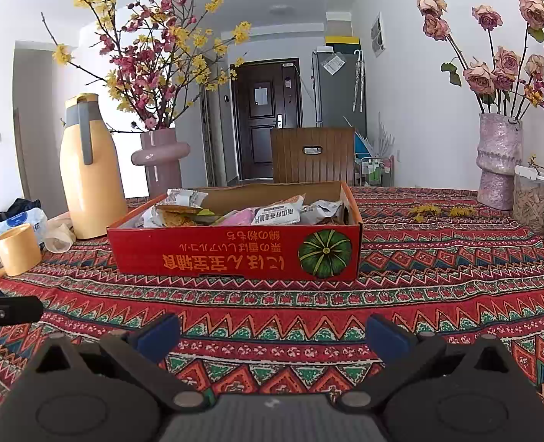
farther object (the spot at pixel (60, 261) | the snack packets near (272, 211)): The spot at pixel (60, 261).
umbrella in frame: No.
red box (x, y): (234, 255)
sensor-to-spot at pixel (156, 135) distance: 61.0 cm.
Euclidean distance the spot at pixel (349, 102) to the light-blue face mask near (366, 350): No light-blue face mask visible.
